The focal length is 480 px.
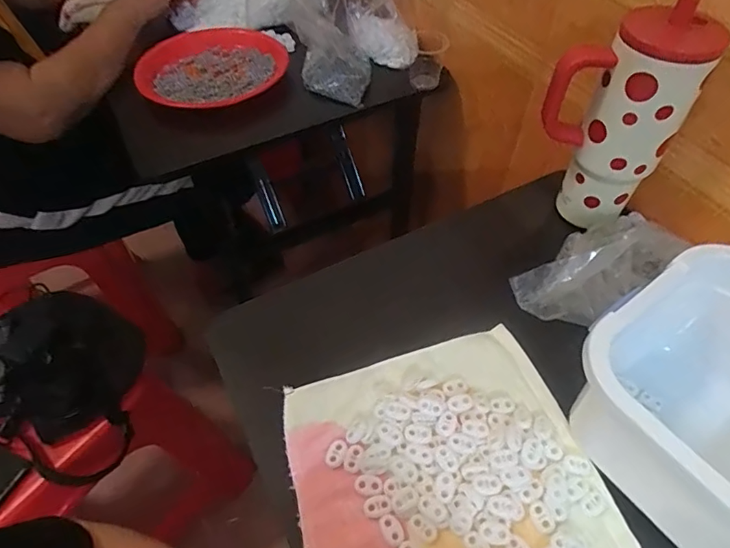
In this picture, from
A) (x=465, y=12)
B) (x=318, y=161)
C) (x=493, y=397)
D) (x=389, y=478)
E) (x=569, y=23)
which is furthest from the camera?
(x=318, y=161)

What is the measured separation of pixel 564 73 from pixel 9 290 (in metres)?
1.066

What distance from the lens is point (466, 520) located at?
0.355 m

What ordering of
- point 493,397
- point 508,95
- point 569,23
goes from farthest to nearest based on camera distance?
1. point 508,95
2. point 569,23
3. point 493,397

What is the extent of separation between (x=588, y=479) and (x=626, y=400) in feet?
0.309

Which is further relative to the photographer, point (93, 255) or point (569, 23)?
point (93, 255)

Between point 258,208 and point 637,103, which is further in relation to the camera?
point 258,208

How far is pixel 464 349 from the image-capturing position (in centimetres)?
46.1

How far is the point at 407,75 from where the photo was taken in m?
0.793

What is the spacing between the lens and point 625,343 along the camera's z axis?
0.458m

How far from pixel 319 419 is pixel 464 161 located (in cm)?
60.2

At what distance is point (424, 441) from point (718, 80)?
0.428 meters

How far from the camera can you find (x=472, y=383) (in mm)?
445

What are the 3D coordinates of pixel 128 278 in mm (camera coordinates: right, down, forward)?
(-684, 13, 1385)

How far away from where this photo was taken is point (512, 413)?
0.415 meters

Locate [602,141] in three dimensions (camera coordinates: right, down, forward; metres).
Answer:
(0.235, -0.132, 0.475)

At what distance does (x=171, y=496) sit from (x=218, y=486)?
0.279 ft

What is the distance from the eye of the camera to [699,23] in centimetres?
40.6

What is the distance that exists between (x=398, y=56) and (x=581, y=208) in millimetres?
434

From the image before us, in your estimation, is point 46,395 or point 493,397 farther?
point 46,395

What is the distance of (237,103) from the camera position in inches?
29.28

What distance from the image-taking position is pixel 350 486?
1.250 ft

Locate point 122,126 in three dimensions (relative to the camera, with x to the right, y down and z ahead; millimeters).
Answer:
(-383, -233, 755)
